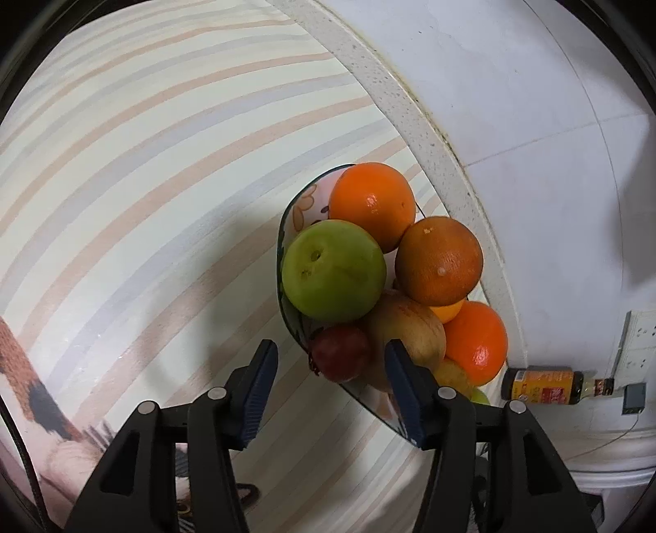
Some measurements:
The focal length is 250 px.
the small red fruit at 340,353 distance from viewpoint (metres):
0.122
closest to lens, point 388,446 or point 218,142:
point 218,142
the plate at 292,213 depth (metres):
0.139
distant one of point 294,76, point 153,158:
point 294,76
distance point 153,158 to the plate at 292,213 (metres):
0.102
